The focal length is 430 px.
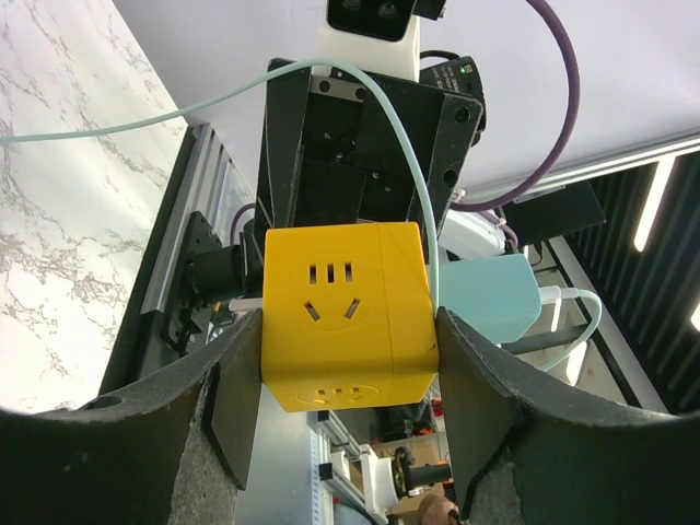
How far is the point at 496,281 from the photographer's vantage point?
0.167 m

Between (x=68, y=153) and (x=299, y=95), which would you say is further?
(x=68, y=153)

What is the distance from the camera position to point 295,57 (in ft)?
2.085

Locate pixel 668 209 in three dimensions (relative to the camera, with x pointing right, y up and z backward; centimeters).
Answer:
(229.0, 40.2, -310.5)

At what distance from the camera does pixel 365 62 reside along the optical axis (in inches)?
8.95

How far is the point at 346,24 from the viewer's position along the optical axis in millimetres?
219

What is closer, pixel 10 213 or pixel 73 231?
pixel 10 213

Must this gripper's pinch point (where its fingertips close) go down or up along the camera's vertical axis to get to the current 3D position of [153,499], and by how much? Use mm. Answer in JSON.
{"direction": "down", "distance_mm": 17}

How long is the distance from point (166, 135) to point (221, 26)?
7.03 inches

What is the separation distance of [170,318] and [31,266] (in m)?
0.153

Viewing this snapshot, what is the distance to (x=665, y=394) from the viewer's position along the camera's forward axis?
11.935ft

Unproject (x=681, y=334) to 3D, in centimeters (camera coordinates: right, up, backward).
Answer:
(251.0, -53.9, -326.6)

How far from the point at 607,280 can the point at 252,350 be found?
466.2cm

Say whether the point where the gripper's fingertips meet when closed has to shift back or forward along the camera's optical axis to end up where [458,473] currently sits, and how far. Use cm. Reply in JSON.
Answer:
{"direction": "back", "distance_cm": 4.1}

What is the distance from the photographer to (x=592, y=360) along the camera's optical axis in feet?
13.792

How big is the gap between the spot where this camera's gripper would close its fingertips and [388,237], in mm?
33

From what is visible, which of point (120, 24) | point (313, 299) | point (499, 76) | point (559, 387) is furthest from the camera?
point (499, 76)

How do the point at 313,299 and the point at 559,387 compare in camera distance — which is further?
the point at 313,299

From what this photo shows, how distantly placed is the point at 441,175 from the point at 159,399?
179mm

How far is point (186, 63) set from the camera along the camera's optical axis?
0.623 metres

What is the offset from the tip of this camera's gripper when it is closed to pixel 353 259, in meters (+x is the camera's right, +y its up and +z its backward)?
(0.001, 0.020, -0.004)

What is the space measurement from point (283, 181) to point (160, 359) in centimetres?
30.0

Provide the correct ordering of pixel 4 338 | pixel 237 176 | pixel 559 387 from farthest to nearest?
pixel 237 176, pixel 4 338, pixel 559 387

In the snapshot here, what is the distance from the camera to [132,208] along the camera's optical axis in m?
0.444

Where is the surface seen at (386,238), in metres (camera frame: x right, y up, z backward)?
(0.011, 0.009, -0.158)

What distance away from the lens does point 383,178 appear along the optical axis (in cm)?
23.5

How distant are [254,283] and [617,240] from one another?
162.49 inches
